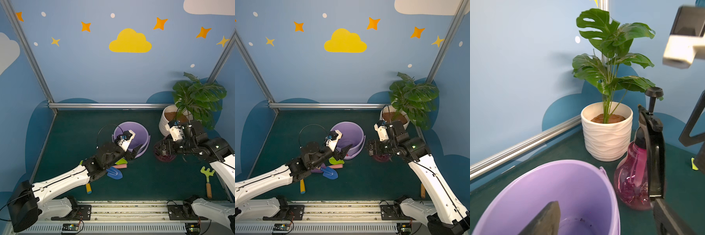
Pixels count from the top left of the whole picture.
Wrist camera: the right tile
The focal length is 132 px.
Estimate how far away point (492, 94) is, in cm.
40.0
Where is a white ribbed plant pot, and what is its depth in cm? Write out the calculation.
Location: (606, 138)
Endpoints: (582, 130), (630, 134)
Span in pixels = √((630 − 582)² + (134 − 130)²) = 48 px
Real span ≈ 17.4 cm
Depth = focal length × real span ÷ span in pixels = 132 × 17.4 ÷ 48 = 47.8 cm
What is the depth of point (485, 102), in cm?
39.4
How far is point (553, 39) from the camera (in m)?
0.47
